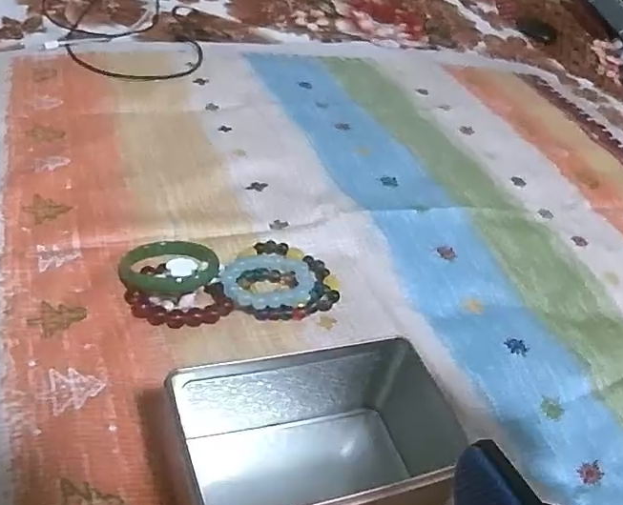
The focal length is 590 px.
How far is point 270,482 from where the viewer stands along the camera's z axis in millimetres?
308

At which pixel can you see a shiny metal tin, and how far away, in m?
(304, 467), 0.321 m

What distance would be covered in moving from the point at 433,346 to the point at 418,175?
0.810 ft

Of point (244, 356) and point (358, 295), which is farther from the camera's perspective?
point (358, 295)

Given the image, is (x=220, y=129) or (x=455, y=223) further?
(x=220, y=129)

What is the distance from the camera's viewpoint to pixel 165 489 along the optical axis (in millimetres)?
290

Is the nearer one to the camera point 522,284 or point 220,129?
point 522,284

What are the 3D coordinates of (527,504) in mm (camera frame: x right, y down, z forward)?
(38, 41, 88)

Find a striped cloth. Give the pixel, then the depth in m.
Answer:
(110,191), 0.495 m

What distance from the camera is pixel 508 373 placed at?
41.7 centimetres

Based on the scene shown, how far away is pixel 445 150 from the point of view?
68.7 cm

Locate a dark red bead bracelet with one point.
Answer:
[175,315]

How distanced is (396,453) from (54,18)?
30.62 inches

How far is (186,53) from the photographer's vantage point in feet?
2.505

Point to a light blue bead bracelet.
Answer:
(271,279)

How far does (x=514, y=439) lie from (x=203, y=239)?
284 mm

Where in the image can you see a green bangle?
[165, 266]

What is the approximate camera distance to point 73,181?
49.6cm

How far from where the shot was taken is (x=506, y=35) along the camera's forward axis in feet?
3.614

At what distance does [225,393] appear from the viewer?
30.3 centimetres

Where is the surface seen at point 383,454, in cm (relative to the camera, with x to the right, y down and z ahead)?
(4.5, 12.0, 33.6)

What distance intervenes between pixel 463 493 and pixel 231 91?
64.6 cm
